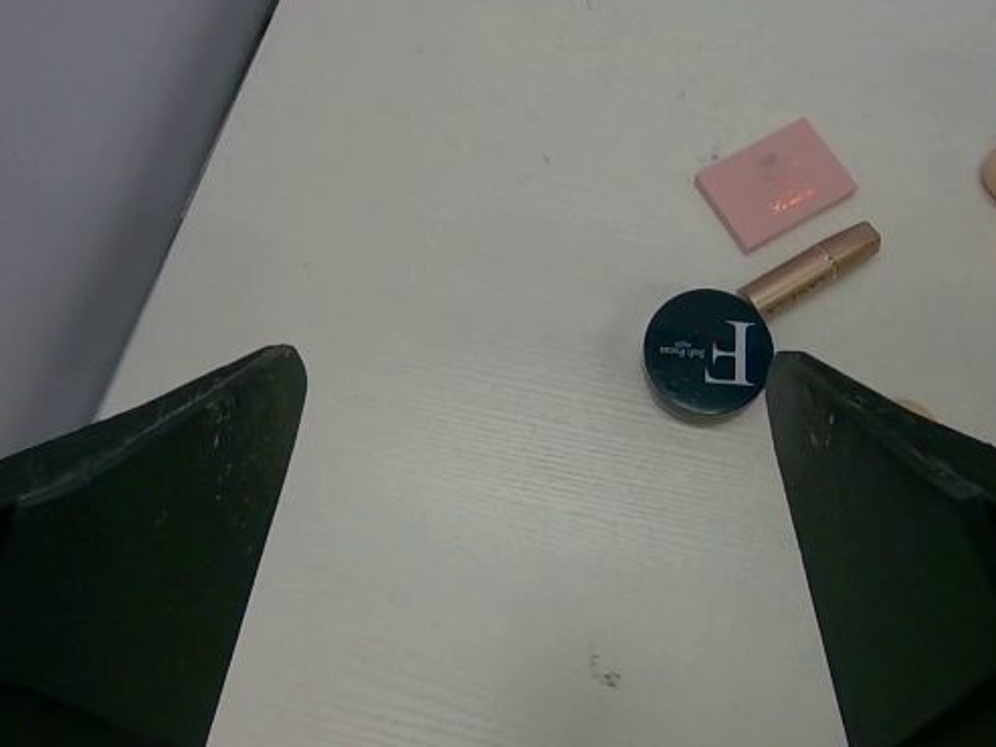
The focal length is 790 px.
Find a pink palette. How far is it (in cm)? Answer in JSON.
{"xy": [776, 182], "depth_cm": 43.2}
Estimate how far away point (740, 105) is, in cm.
45.9
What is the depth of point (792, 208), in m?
0.43
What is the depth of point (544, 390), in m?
0.40
